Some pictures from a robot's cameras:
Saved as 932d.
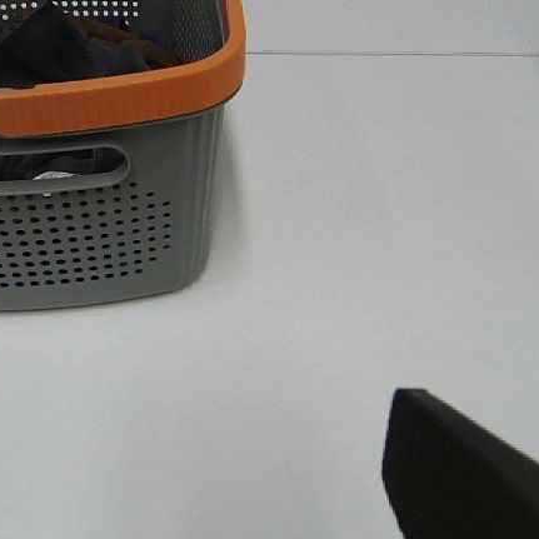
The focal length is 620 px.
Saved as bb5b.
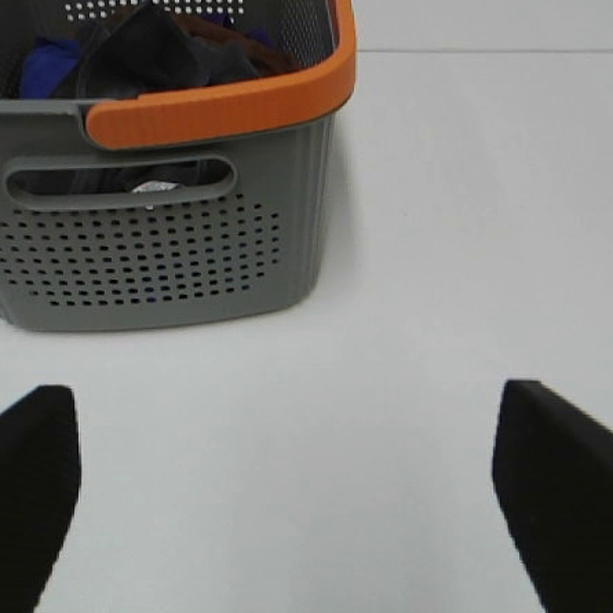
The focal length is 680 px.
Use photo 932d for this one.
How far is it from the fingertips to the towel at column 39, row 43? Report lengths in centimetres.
~45.0 centimetres

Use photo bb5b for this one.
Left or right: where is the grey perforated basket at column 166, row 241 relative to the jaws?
Left

